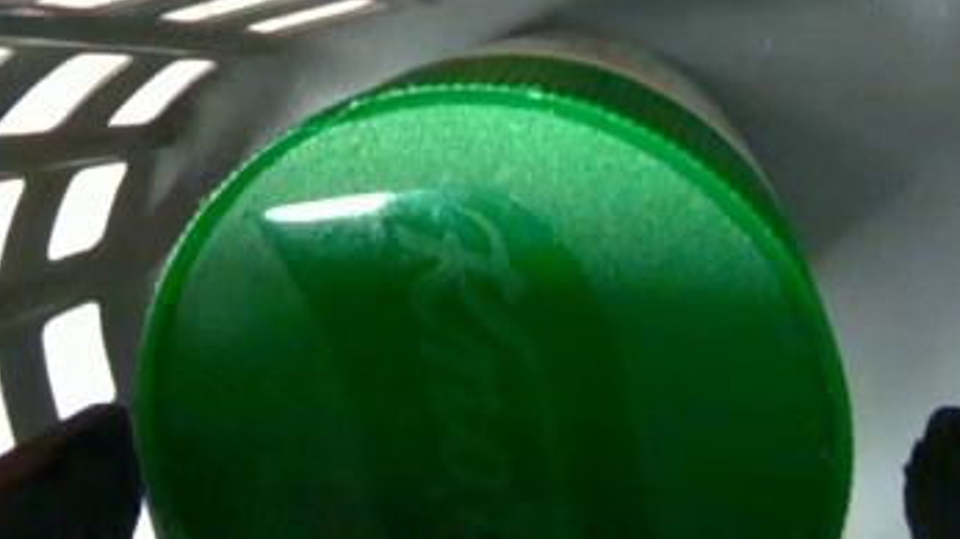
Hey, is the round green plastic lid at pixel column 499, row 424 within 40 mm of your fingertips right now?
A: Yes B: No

A: Yes

